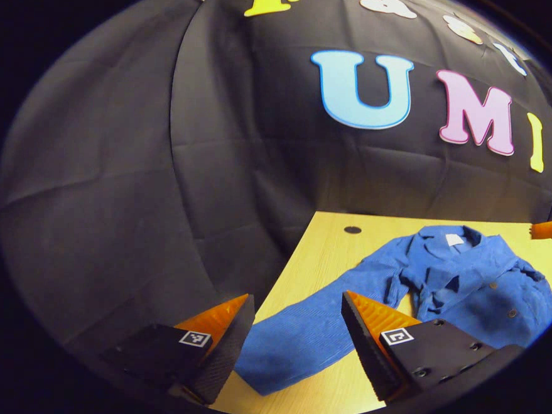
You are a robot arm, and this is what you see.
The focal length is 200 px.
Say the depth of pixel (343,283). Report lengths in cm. 33.4
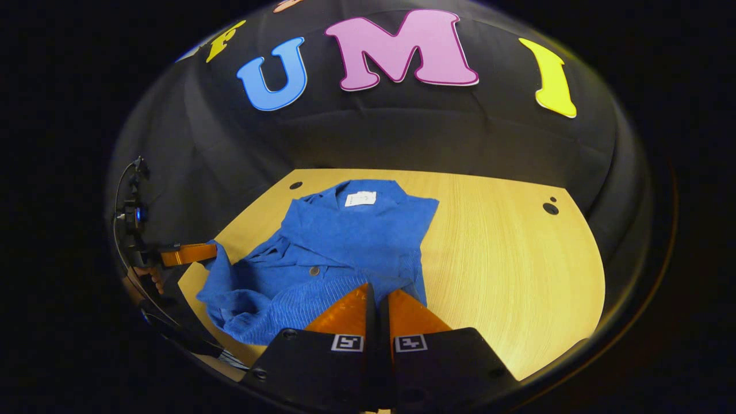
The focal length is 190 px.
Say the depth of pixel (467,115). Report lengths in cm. 36.6
